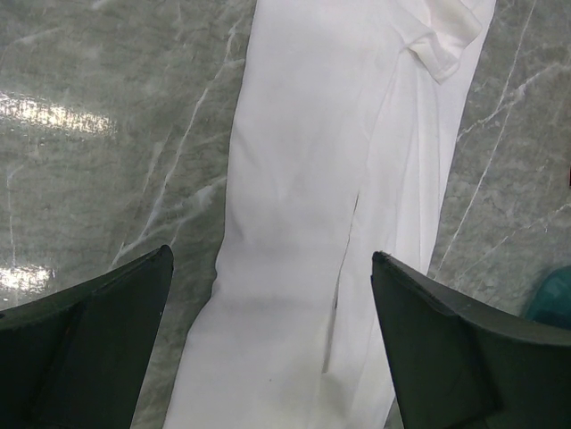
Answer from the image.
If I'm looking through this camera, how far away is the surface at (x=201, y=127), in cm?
24.1
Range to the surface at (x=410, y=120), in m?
0.318
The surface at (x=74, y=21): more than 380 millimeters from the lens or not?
nope
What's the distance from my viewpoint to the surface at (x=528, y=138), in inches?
16.2
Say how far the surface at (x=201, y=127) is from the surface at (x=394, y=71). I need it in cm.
17.9
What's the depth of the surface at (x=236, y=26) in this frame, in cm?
24.4
